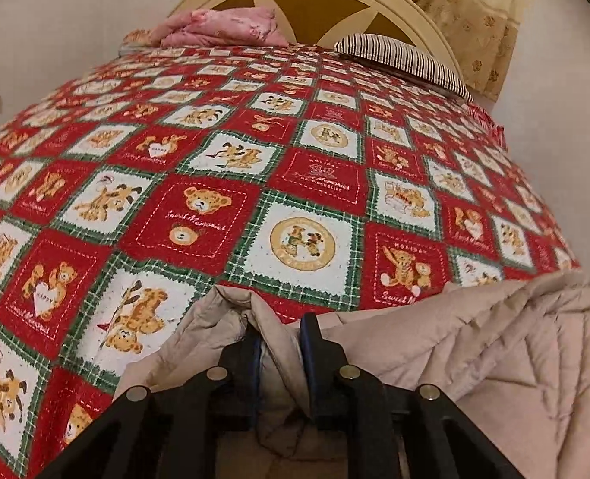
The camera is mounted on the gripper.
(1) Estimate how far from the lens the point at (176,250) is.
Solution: 6.6 inches
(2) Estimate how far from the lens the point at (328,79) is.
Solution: 21.7 inches
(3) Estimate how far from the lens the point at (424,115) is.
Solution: 20.5 inches
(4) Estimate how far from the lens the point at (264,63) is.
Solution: 23.0 inches
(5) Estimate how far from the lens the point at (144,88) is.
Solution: 15.5 inches
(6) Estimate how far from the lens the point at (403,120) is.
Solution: 17.0 inches
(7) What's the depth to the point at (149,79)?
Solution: 17.2 inches
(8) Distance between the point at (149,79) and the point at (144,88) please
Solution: 3.0 inches
